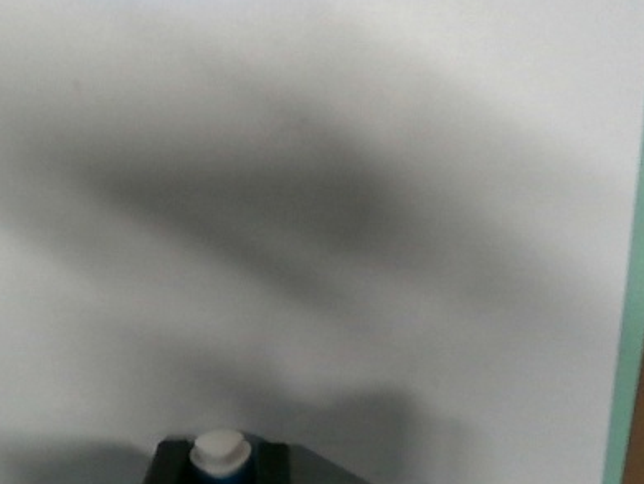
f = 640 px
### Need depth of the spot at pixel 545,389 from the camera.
Around 0.16 m.

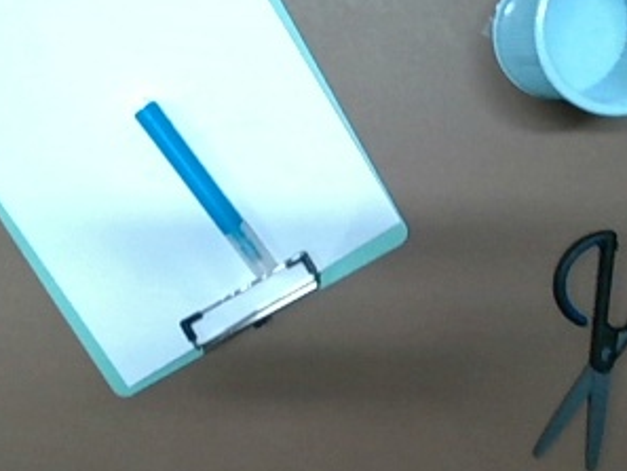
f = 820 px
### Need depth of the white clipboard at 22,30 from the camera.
Around 0.50 m.

